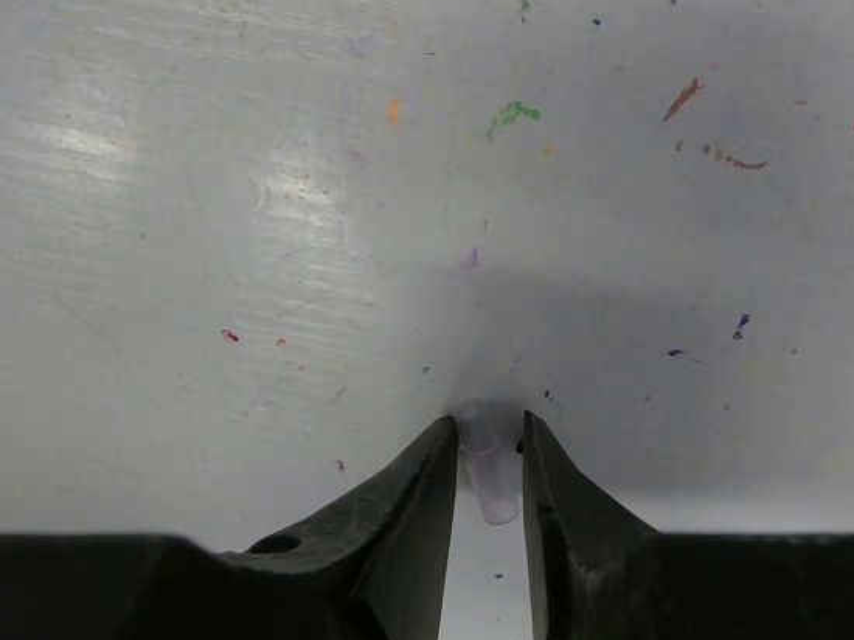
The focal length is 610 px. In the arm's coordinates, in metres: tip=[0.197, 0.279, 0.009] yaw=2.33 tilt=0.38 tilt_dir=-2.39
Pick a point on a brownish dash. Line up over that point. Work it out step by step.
Brownish dash: at (683, 98)
Where the gripper would land: (487, 428)
Error right in the picture ≈ 0.039 m
Error up in the picture ≈ 0.076 m
Picture right, in the arm's axes = (cos(yaw), sin(yaw)) = (cos(2.33), sin(2.33)) = (-0.688, 0.725)
Picture up, in the arm's axes = (-sin(yaw), cos(yaw)) = (-0.725, -0.688)
Move = error right * picture right + error up * picture up = 0.039 * (-0.688, 0.725) + 0.076 * (-0.725, -0.688) = (-0.082, -0.024) m
Target = tip + move = (0.197, 0.279) + (-0.082, -0.024) = (0.115, 0.255) m
Distance to move = sqrt((-0.082)^2 + (-0.024)^2) = 0.085 m
Lined up already (within 0.02 m)? 0.085 >= 0.02, so no
